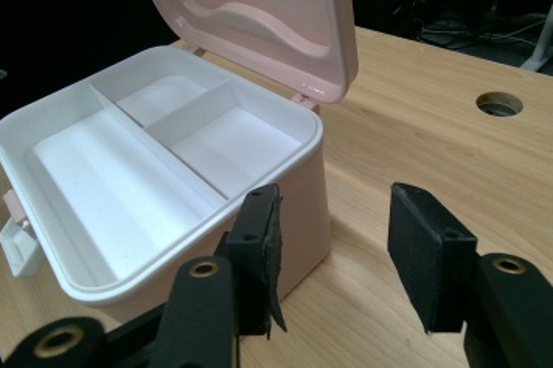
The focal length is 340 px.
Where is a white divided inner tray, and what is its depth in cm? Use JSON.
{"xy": [134, 156], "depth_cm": 24.6}
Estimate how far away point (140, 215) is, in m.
0.206
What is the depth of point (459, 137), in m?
0.366
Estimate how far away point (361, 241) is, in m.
0.294
